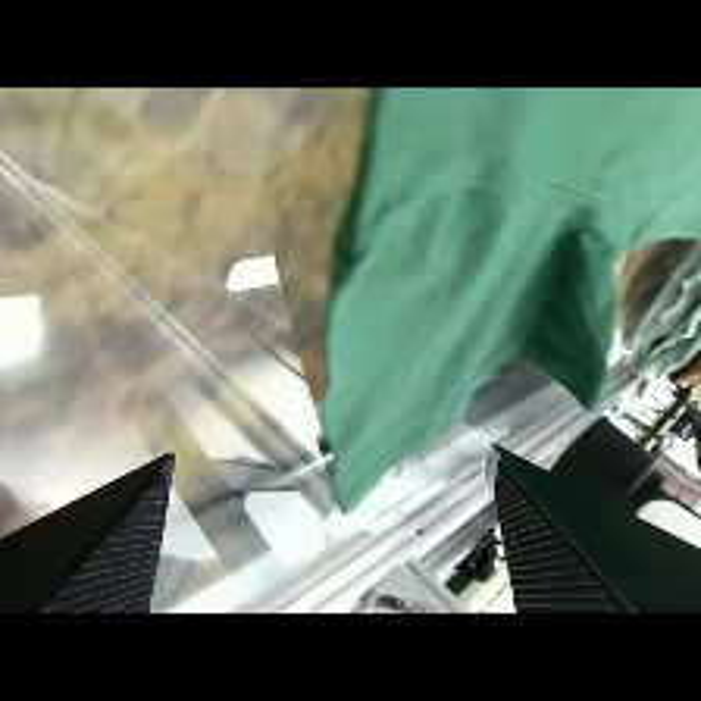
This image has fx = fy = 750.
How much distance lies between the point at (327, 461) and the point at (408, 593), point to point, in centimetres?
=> 16.2 cm.
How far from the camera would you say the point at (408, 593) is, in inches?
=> 18.7 in.
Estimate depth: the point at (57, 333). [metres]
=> 0.197 m.
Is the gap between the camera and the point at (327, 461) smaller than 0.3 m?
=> Nope.
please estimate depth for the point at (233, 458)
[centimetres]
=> 29.5 cm.
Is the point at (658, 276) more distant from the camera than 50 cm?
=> Yep.
